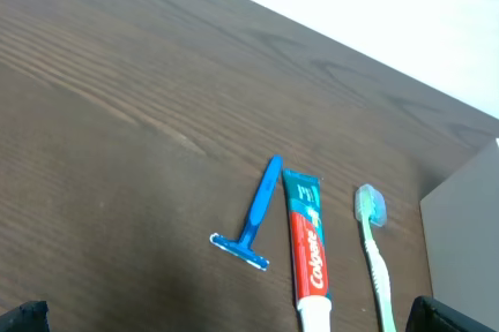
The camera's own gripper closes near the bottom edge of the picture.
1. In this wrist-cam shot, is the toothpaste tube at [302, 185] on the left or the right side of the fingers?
Hmm, right.
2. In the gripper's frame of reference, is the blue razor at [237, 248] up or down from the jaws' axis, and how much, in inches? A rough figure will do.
In the end effector's frame, the vertical correction needed to align with the blue razor at [237, 248] is 3 inches down.
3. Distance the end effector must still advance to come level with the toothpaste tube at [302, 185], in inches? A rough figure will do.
Roughly 9 inches ahead of the tips.
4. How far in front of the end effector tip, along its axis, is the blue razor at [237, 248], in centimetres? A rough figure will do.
15 centimetres along the approach axis.
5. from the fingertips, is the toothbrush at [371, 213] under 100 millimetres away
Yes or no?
No.
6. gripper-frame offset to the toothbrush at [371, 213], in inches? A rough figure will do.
It's 5 inches right, 4 inches down and 8 inches forward.
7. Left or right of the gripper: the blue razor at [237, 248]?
Pretty sure it's right.
